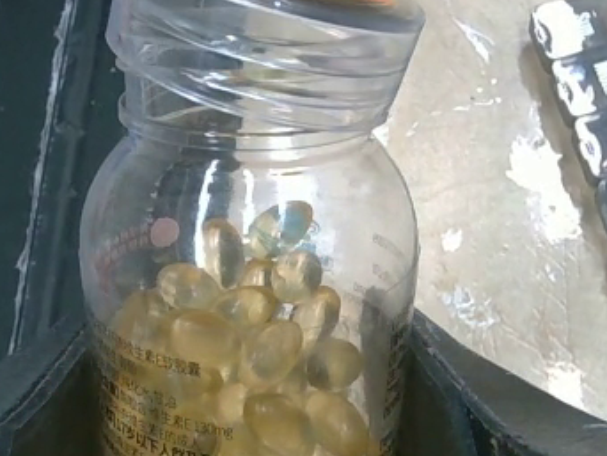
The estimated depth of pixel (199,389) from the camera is 9.2 centimetres.
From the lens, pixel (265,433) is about 9.4 centimetres away.
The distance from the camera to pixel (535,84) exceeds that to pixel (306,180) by 24.5 centimetres.
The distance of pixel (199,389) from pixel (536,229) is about 25.2 centimetres.
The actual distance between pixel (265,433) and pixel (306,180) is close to 3.4 centimetres.
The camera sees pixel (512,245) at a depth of 31.5 centimetres.
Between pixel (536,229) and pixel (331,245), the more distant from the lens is pixel (536,229).
